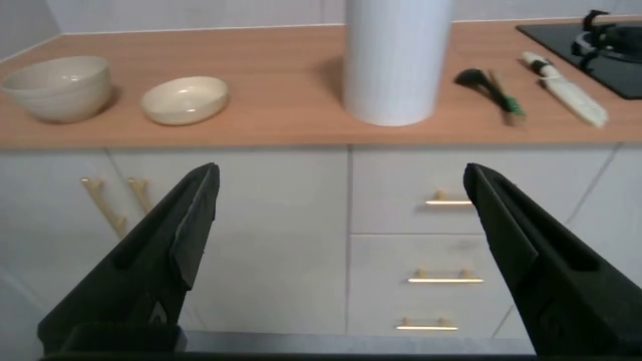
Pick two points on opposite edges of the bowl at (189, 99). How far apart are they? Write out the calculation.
Actual span ≈ 13.2 cm
Opposite edges: (143, 109), (228, 92)
Span in the image = √((228 − 143)² + (109 − 92)²) = 87 px
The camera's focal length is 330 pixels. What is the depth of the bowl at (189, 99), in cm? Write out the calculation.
Depth = focal length × actual span / span in the image = 330 × 13.2 / 87 = 50.1 cm
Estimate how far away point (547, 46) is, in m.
0.708
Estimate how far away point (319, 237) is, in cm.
65.1
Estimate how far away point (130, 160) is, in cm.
53.5
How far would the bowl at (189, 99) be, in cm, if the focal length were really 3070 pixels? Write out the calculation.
Depth = focal length × actual span / span in the image = 3070 × 13.2 / 87 = 465.8 cm
